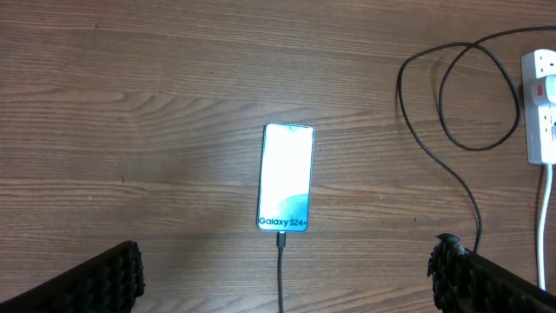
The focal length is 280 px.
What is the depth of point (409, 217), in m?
0.46
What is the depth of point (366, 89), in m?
0.46
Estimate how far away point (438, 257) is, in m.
0.09
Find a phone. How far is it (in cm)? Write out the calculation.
Pixel: (287, 164)
Opposite edges: (281, 230), (289, 124)
Size in pixels = sqrt((289 - 281)**2 + (230 - 124)**2) = 106 px
True size ~ 15.6 cm
Depth = focal length * true size / size in pixels = 280 * 15.6 / 106 = 41.2 cm
